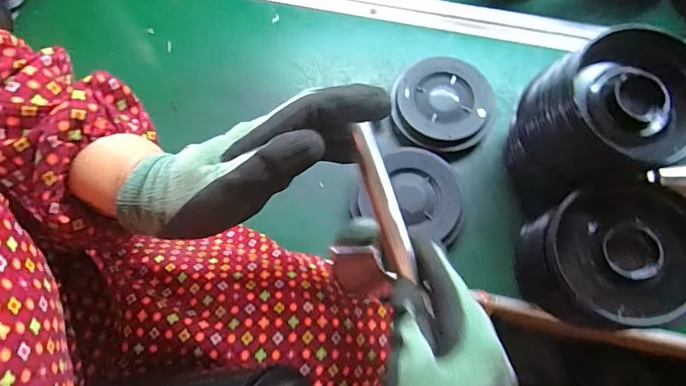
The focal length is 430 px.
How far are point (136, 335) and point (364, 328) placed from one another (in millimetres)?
169

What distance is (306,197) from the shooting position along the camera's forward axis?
0.503 meters

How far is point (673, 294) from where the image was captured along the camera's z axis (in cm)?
35.2

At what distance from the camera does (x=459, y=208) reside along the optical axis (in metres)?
0.470

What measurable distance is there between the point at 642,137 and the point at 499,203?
17.1 centimetres

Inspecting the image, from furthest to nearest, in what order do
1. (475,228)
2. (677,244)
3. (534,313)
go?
(475,228) > (534,313) > (677,244)

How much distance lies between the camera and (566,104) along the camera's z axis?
1.288 ft

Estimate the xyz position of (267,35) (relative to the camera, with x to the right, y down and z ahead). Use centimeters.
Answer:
(-9.9, -20.8, 56.9)

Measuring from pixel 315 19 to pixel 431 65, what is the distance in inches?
6.73

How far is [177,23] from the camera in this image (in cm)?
57.5

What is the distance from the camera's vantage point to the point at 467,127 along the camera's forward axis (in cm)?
49.2

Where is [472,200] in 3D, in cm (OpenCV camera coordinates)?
(15.0, 0.8, 50.1)

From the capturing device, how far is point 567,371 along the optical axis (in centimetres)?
66.6

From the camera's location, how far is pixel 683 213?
13.92 inches

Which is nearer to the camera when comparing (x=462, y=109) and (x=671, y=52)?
(x=671, y=52)

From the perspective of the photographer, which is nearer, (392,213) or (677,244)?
(392,213)

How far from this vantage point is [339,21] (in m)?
0.574

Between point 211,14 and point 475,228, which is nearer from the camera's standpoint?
point 475,228

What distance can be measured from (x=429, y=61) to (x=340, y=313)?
333mm

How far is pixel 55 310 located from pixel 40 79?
145mm

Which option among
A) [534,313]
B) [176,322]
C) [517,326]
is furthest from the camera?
[517,326]

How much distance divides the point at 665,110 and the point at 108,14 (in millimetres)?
648

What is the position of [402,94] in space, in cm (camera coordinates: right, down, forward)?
(7.2, -11.7, 51.6)
